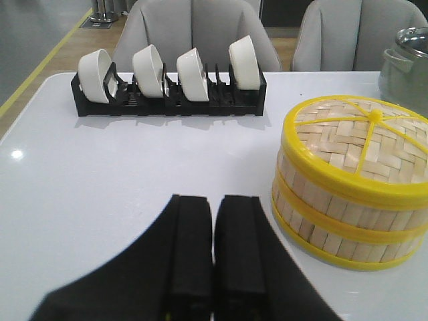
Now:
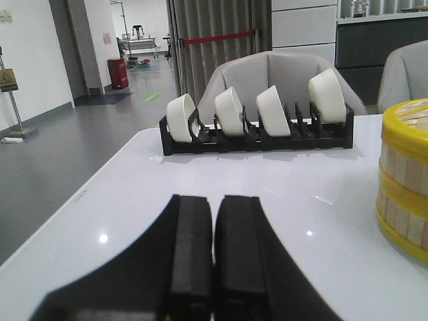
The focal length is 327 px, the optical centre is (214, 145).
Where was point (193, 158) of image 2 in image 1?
[111, 122]
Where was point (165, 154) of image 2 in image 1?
[80, 115]
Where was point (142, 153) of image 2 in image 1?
[53, 111]
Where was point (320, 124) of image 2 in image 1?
[236, 91]
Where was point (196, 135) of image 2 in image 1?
[113, 94]
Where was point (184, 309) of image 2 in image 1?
on the gripper
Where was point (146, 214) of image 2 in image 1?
[63, 196]
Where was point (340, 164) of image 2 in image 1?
[250, 134]
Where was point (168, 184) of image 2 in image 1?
[87, 155]
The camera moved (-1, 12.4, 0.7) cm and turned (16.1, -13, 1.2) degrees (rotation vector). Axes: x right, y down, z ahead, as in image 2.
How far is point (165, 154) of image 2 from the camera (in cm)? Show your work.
In image 1: (80, 115)
Lens distortion: small
With the camera's turn undone = (80, 115) rotated by (-16.1, 13, -1.2) degrees = (160, 209)
Shift in y = 209 - 154 = 55 px
Pixels from centre = 209 - 145 = 64 px
Depth = (focal length · move down - pixels from centre · move ahead) / shift = (327 · 12.4 - 64 · 0.7) / 55 = (4054.8 - 44.8) / 55 = 4010 / 55 = 72.9 cm
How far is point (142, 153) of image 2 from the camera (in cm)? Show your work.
In image 1: (53, 111)
Lens distortion: small
With the camera's turn undone = (53, 111) rotated by (-16.1, 13, -1.2) degrees = (137, 205)
Shift in y = 205 - 153 = 52 px
Pixels from centre = 205 - 145 = 60 px
Depth = (focal length · move down - pixels from centre · move ahead) / shift = (327 · 12.4 - 60 · 0.7) / 52 = (4054.8 - 42) / 52 = 4012.8 / 52 = 77.2 cm
